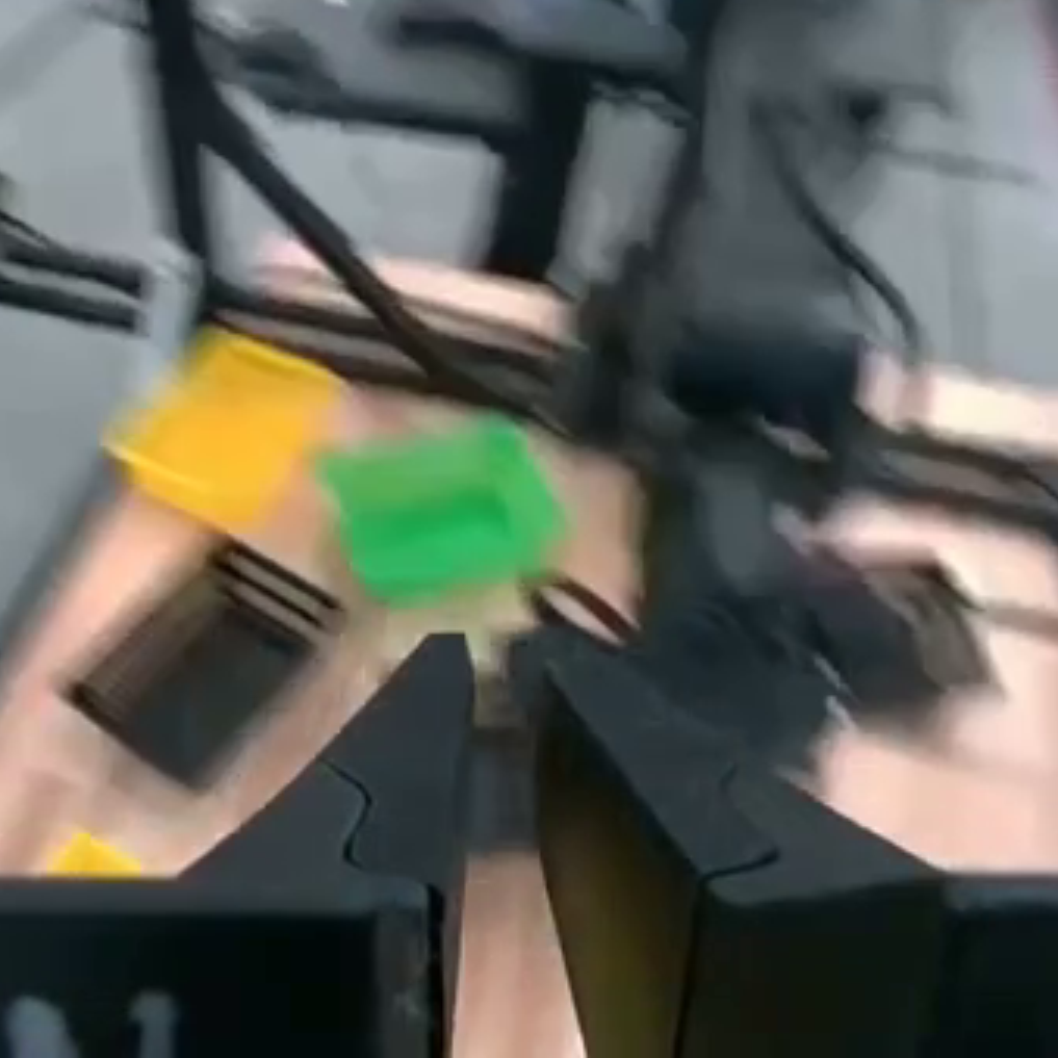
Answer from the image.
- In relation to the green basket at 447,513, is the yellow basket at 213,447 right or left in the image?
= left
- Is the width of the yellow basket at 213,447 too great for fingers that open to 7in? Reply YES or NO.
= NO
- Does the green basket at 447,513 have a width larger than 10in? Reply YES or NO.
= NO
